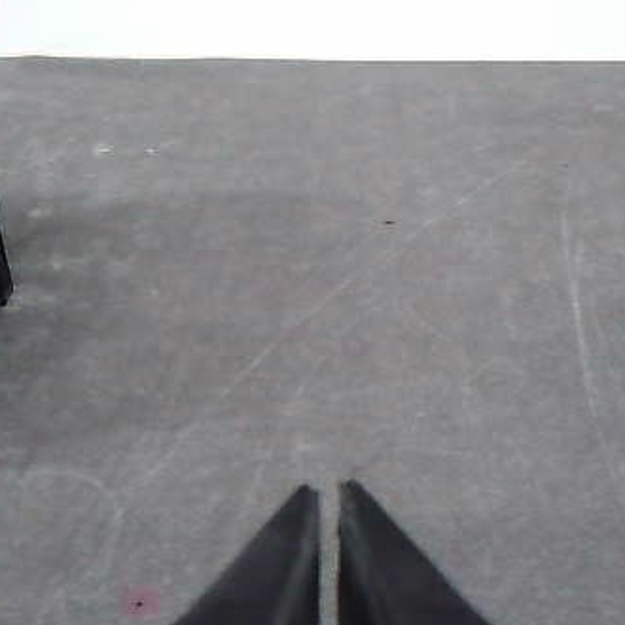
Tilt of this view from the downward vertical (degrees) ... 57
